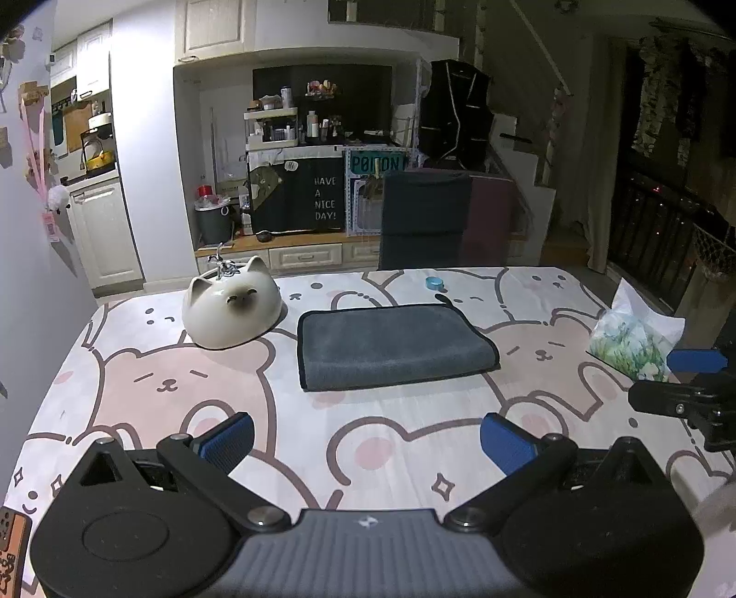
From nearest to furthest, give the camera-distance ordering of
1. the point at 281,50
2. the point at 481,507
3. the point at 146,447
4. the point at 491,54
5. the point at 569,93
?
1. the point at 481,507
2. the point at 146,447
3. the point at 281,50
4. the point at 491,54
5. the point at 569,93

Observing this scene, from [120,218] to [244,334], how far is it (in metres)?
2.07

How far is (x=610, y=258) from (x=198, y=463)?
352.8 centimetres

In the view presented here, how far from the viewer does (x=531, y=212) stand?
228.5 centimetres

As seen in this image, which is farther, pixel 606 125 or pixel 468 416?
pixel 606 125

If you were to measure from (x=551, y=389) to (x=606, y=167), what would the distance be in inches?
115.40

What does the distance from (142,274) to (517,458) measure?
8.586 feet

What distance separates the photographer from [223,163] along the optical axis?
2127 mm

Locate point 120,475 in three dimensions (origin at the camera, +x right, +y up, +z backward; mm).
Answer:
(-66, -37, -69)

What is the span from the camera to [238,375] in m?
0.50

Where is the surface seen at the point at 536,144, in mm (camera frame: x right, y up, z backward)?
(1208, 1373, -1960)

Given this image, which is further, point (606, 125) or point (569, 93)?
point (606, 125)

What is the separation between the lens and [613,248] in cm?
253.5

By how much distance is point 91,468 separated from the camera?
6.8 centimetres

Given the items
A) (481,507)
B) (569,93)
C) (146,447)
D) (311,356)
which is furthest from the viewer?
(569,93)

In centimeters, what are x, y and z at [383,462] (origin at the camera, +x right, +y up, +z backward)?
(2.0, -15.0, -38.9)

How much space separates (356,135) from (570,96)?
1652mm

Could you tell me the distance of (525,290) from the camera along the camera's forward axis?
73.1 centimetres

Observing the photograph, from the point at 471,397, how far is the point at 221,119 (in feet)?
8.10

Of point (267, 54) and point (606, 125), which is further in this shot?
point (606, 125)

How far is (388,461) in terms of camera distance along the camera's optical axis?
1.281 feet

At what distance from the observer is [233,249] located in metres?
2.10

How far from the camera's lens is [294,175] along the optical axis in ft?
6.47
